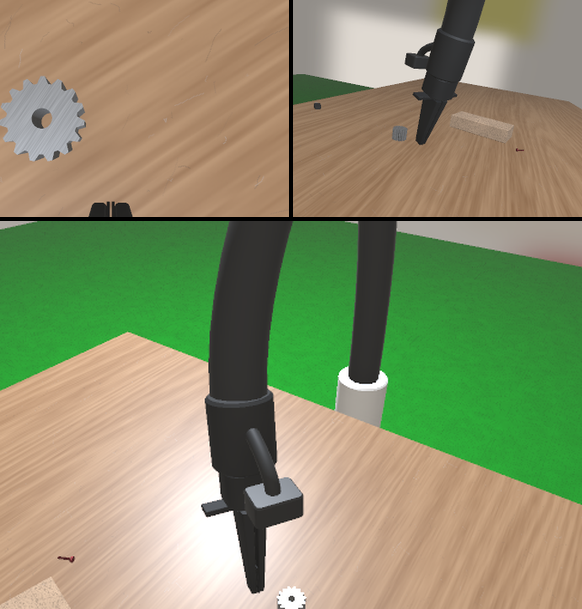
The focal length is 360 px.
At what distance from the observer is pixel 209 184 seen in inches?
6.01

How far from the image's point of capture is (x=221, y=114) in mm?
156

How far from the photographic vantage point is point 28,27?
0.148 metres

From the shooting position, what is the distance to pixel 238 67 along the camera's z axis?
0.521 feet

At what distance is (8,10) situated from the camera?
14.7 centimetres

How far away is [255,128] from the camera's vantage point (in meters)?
0.157

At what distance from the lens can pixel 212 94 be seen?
156mm

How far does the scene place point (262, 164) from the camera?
0.156m

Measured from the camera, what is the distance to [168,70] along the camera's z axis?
0.155 m
